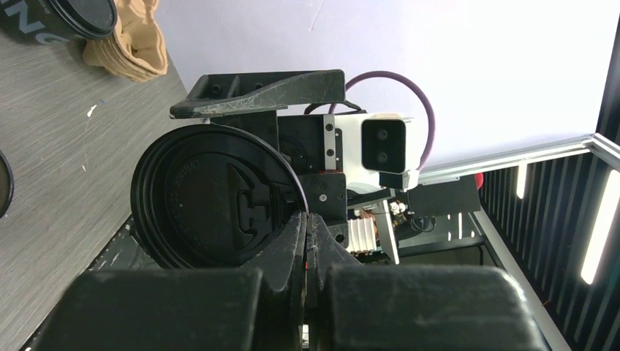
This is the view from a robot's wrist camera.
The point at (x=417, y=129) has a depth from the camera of 241 millimetres.
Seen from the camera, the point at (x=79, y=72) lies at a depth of 443 millimetres.
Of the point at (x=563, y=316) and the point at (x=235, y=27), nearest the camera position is the point at (x=235, y=27).
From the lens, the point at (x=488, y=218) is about 4103 millimetres away.
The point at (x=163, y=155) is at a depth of 153 millimetres.
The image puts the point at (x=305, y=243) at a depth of 101 millimetres.
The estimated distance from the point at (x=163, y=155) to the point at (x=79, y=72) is 410 millimetres.
